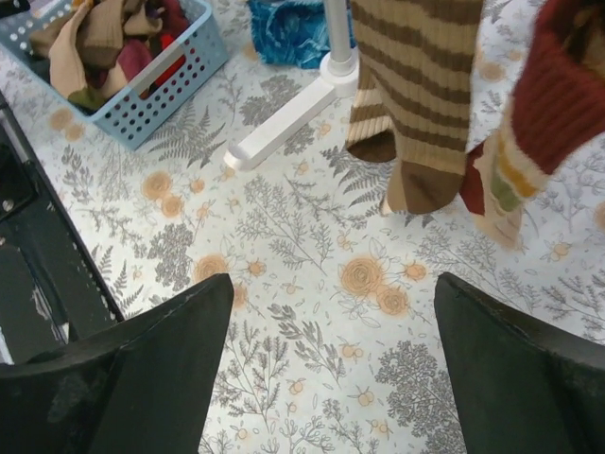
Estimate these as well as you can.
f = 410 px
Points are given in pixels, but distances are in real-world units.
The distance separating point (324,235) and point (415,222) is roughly 4.0 inches.
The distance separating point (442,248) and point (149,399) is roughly 14.9 inches.
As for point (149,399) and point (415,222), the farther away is point (415,222).
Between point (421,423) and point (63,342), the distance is 15.7 inches.
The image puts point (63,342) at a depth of 18.9 inches.
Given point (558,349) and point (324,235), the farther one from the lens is point (324,235).
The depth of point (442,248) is 16.5 inches.
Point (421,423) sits 14.4 inches from the camera.
